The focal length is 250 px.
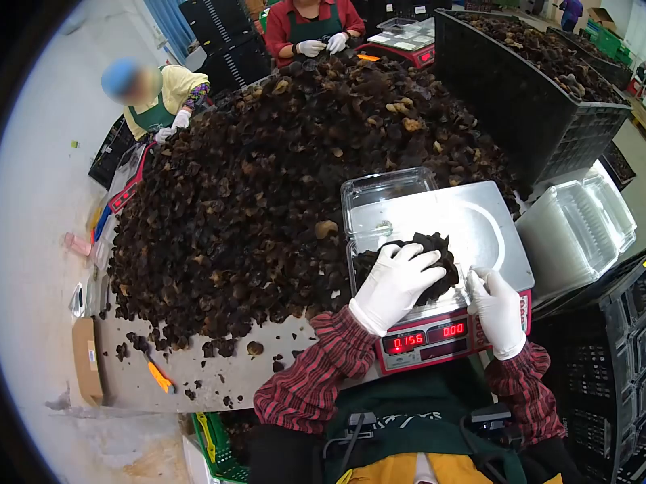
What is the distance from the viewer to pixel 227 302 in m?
0.563

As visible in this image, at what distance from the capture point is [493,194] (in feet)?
1.254

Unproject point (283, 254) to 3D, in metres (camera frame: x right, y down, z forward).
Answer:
(-0.088, 0.028, 0.549)

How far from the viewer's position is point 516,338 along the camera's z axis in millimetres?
223

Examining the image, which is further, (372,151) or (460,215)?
(372,151)

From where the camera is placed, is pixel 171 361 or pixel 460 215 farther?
pixel 171 361

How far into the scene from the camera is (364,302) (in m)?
0.296

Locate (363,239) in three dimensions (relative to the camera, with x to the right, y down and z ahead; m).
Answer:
(0.070, -0.005, 0.420)

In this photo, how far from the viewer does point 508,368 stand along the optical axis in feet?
0.722

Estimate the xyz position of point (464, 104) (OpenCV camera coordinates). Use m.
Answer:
(0.385, -0.408, 0.547)

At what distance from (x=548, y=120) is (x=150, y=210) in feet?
3.245

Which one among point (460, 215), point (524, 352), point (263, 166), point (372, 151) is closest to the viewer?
point (524, 352)

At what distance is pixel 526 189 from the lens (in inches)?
17.84

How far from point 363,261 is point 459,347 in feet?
0.765

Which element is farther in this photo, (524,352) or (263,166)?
(263,166)

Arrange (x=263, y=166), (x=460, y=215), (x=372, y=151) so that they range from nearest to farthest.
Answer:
(x=460, y=215) → (x=372, y=151) → (x=263, y=166)

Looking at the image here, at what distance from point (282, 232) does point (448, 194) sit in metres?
0.361

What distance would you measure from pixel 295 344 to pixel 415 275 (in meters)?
0.319

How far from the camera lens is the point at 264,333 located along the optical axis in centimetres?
52.9

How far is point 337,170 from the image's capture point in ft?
1.741

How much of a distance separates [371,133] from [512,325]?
437 mm

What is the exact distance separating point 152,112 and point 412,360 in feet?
5.358

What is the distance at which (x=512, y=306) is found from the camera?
0.234 m
